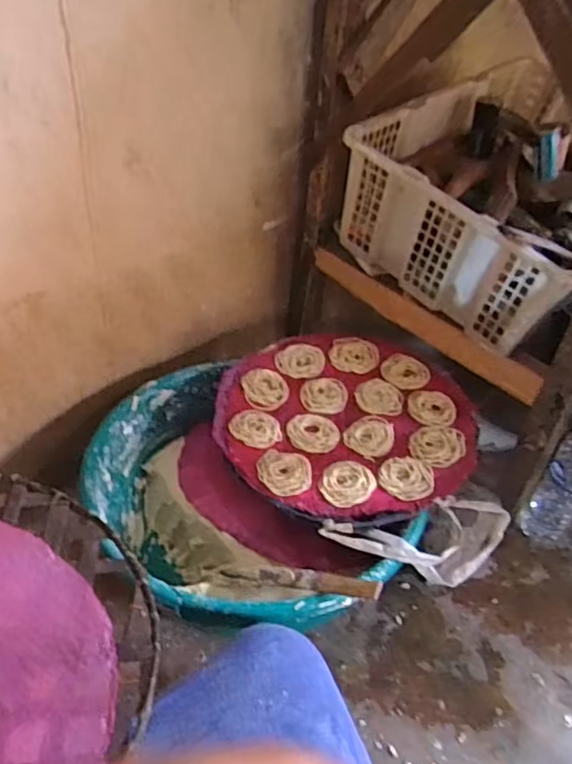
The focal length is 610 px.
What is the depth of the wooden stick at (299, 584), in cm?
69.1
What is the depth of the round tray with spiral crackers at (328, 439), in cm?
84.6
